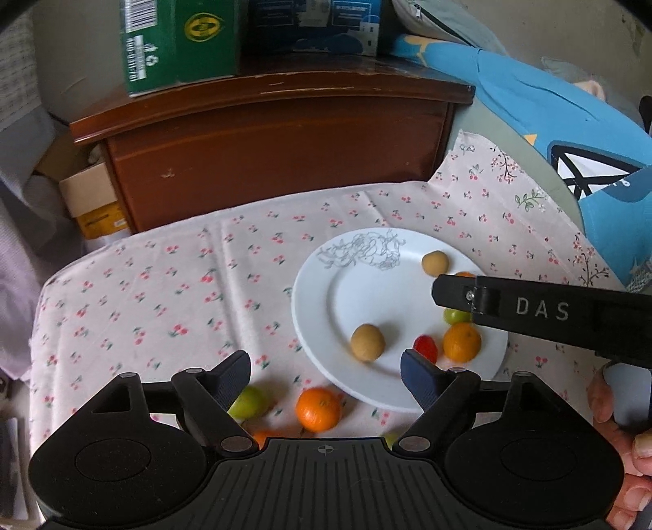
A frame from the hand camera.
What is the Euclidean distance between the point at 502,149 and the point at 385,244, in centimetres?
20.6 cm
Would you say the point at 243,283 or the point at 391,183 is farther from the camera?
The point at 391,183
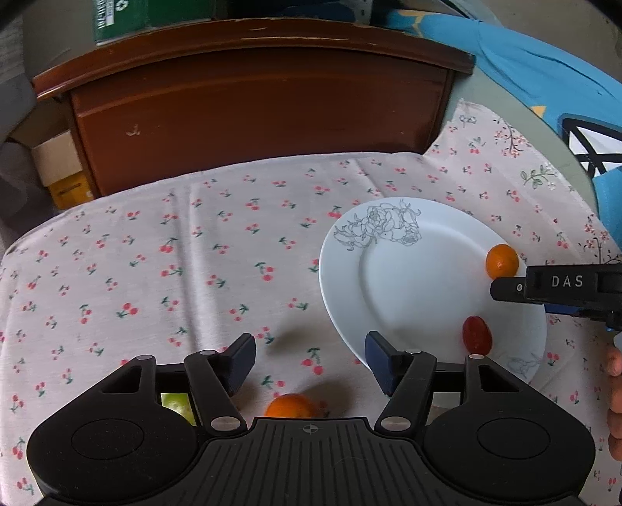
What is the Euclidean distance between the point at 180,107 and the point at 436,347, in centimetres?
30.0 cm
Would you say the point at 109,143 or the point at 479,378 is farther from the camera?
The point at 109,143
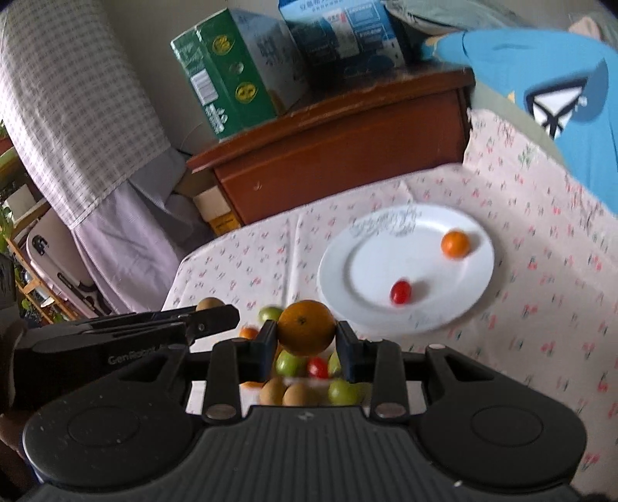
What is the Euclidean distance between the point at 206,161 and the point at 155,84, in centimetres?
51.0 cm
Would you say the point at 218,224 or the point at 206,161 is farther from the camera?
The point at 218,224
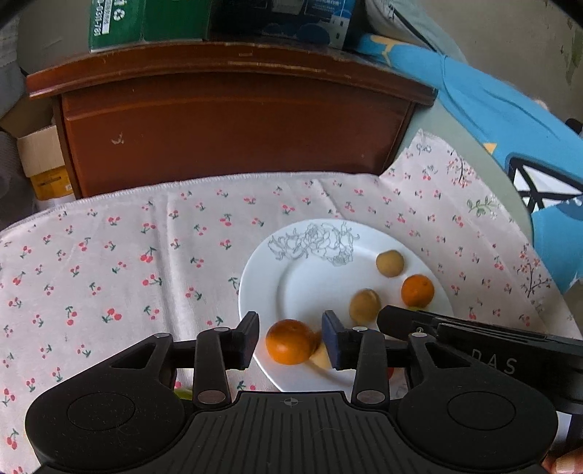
What is the Euclidean distance between the point at 110,96 and the point at 384,299, in centimetres?
32.7 cm
Would you say the point at 361,295 or the point at 485,216 is farther from the camera?
The point at 485,216
